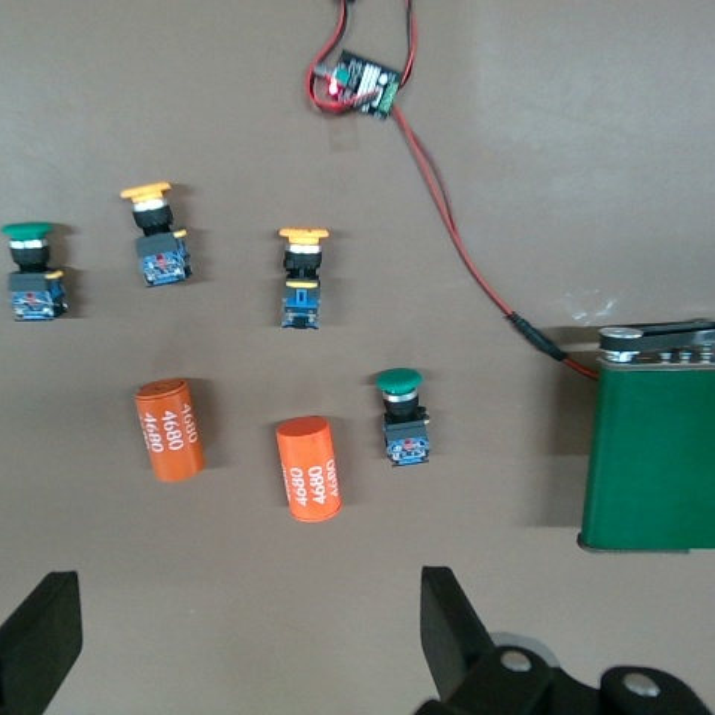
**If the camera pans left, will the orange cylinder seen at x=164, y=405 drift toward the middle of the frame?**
Yes

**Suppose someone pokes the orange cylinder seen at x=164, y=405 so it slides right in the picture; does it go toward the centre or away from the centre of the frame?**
Toward the centre

